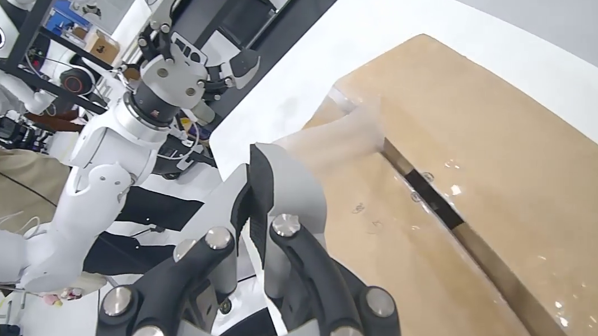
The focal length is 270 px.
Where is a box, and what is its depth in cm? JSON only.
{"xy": [101, 45], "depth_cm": 158.7}
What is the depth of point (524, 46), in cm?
36.2
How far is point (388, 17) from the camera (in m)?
0.522
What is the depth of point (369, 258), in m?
0.252
